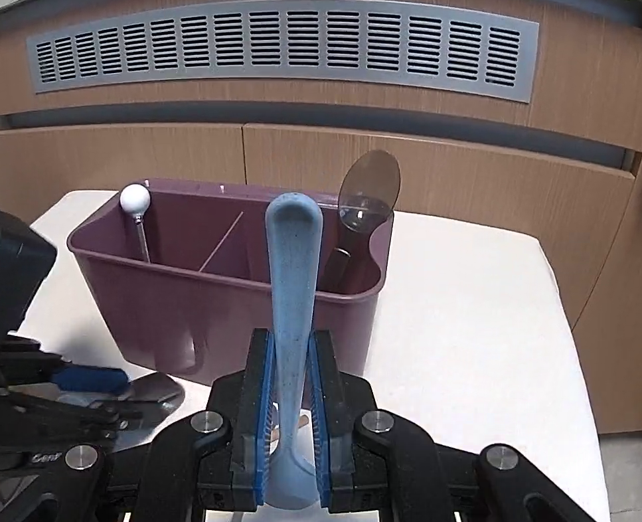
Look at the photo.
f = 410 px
**What distance separates the surface at 186,455 from the surface at 401,207? Answer in centimetres. Reply in plain English.**
The distance of the surface at 186,455 from the surface at 401,207 is about 39.2cm.

**Guess how far the surface at 287,152 is from the lens. Answer in centimetres. Reply in plain English.**
The surface at 287,152 is at a depth of 42.0cm.

**Where along the depth axis is the surface at 524,115, counting from the camera? Answer in centimetres. Reply in plain English.**
The range from the camera to the surface at 524,115 is 34.5cm.

**The surface at 46,2 vs the surface at 186,455: is the first one farther from the camera?**
yes

**nearer the camera? the surface at 48,1 or the surface at 28,84
Reply in plain English.**
Comparing how far the surface at 48,1 and the surface at 28,84 are from the camera, the nearer is the surface at 48,1.

**If you measured straight from the surface at 46,2 to the surface at 28,84 with a ruler, what would you get? Answer in centimetres. Reply in plain English.**
The straight-line distance between the surface at 46,2 and the surface at 28,84 is 12.2cm.

